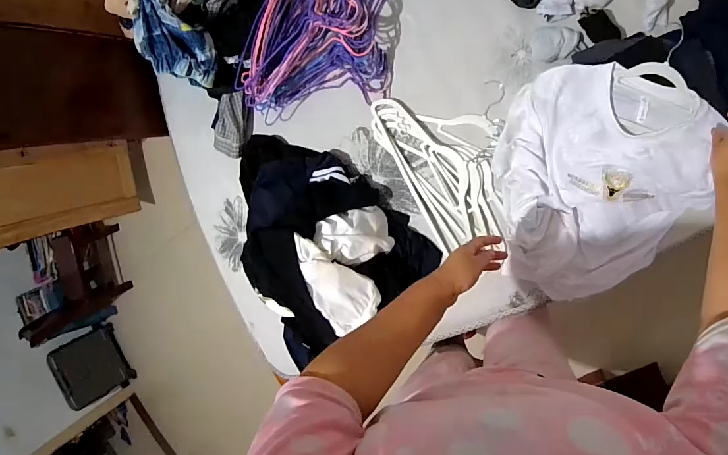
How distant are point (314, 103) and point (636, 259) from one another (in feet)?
2.58

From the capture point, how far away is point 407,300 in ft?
1.61

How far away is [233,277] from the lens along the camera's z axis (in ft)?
3.75

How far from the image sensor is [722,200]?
37.0 centimetres

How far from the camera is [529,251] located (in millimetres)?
743

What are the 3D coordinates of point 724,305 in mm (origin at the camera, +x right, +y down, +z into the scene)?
(363, 94, 291)

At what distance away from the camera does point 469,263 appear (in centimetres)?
55.1

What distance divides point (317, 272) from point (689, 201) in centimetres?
74.5

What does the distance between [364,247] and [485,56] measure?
460mm

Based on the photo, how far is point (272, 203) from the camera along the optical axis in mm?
904

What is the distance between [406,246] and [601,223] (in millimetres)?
409

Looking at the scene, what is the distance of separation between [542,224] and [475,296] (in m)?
0.21

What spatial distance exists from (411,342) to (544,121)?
49.5 cm

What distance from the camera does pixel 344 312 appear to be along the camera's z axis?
844mm

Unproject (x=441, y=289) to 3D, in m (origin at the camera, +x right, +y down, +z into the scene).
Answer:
(0.098, 0.080, 0.513)

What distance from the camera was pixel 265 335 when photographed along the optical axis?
1122mm

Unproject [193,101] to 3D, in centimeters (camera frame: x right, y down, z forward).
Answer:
(-51.1, -33.1, 104.7)

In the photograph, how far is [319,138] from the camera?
916 millimetres
